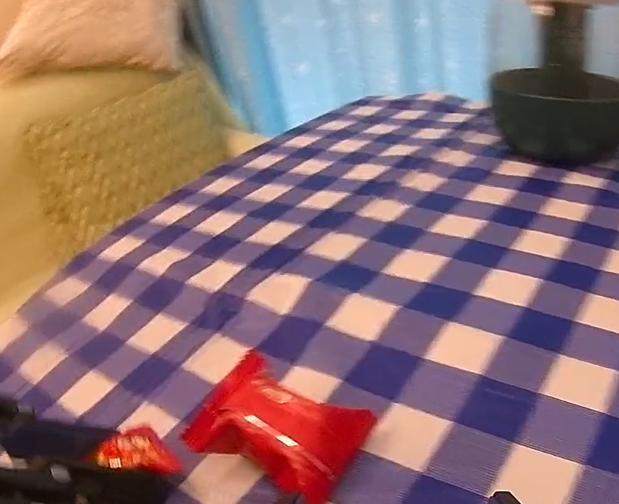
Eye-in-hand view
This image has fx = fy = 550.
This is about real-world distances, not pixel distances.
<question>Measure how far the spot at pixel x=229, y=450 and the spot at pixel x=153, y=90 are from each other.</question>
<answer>1093 mm</answer>
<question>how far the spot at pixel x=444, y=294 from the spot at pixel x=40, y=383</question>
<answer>236 mm</answer>
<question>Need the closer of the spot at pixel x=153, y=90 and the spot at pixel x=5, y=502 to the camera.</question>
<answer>the spot at pixel x=5, y=502</answer>
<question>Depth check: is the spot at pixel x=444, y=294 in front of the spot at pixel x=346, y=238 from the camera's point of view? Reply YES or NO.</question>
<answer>YES</answer>
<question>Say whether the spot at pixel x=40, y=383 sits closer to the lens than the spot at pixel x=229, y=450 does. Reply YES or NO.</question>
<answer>NO</answer>
